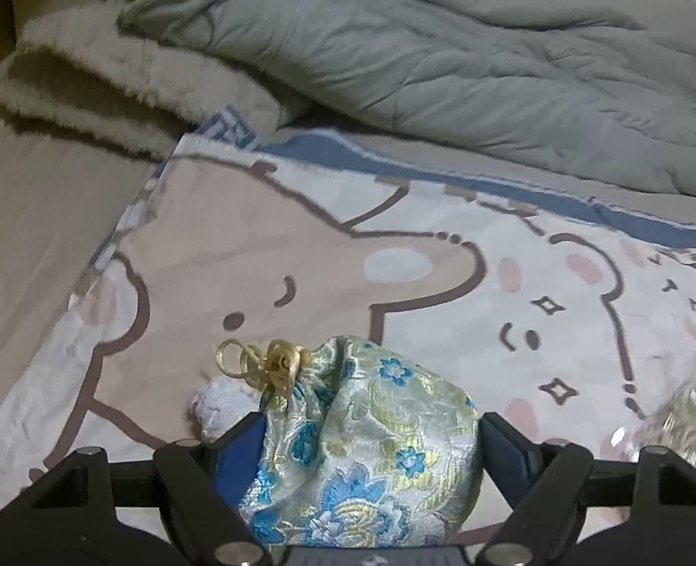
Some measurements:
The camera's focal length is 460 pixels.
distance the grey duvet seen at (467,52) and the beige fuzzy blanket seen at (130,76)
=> 19.9 inches
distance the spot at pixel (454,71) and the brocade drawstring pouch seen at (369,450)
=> 25.8 inches
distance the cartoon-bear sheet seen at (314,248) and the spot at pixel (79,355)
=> 9.3 inches
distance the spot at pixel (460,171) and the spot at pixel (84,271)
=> 19.1 inches
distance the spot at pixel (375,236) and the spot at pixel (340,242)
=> 1.5 inches
